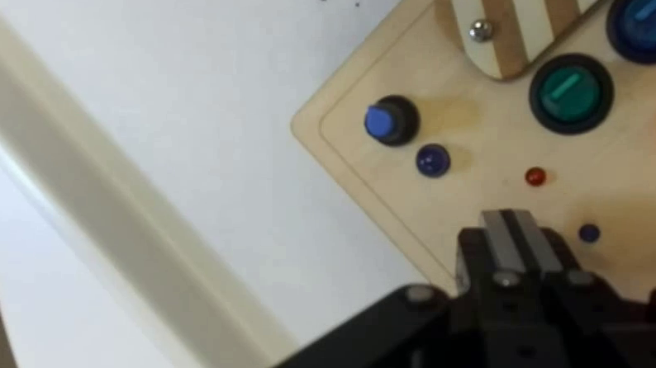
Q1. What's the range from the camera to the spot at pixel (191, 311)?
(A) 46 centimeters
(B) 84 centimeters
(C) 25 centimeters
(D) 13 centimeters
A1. C

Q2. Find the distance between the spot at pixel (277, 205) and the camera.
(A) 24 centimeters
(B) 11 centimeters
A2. A

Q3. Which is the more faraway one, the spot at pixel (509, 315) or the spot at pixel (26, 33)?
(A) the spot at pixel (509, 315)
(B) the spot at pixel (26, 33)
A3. B

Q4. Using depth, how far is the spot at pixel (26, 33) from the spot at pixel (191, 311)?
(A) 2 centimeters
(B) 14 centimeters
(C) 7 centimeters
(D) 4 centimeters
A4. B

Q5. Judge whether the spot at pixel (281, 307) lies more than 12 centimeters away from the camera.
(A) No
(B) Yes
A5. B

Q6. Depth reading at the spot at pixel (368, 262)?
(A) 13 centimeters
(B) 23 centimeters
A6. B

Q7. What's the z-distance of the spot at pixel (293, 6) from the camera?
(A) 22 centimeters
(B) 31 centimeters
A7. A

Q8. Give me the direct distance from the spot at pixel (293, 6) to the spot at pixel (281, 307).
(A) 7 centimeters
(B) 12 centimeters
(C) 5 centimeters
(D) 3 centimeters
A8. B

